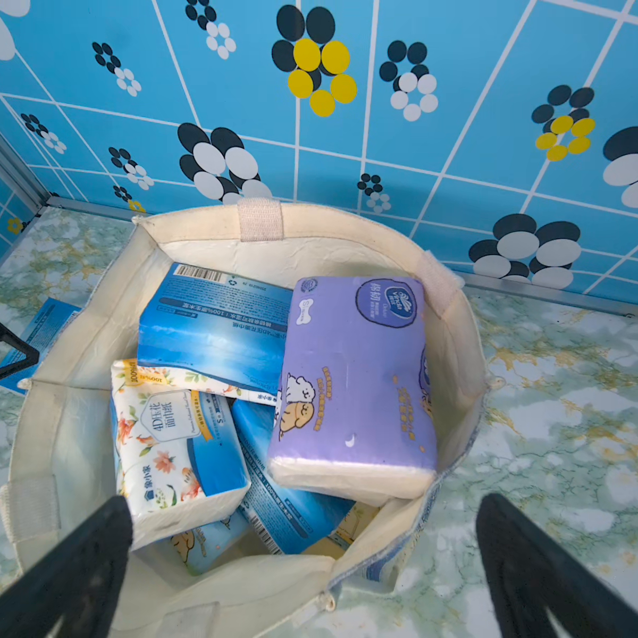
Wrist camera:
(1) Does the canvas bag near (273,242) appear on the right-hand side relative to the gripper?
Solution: No
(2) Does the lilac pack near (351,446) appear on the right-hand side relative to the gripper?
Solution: Yes
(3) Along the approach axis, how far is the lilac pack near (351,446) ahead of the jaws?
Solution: 8.8 cm in the pointing direction.
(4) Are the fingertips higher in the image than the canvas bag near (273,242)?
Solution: No.
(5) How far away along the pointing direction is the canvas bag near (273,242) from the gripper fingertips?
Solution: The canvas bag near (273,242) is 24.6 cm ahead.
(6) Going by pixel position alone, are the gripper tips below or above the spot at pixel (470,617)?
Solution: The gripper tips appear above the spot at pixel (470,617) in the image.
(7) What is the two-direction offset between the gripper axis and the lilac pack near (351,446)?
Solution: Go 3.1 cm right and 6.7 cm down.
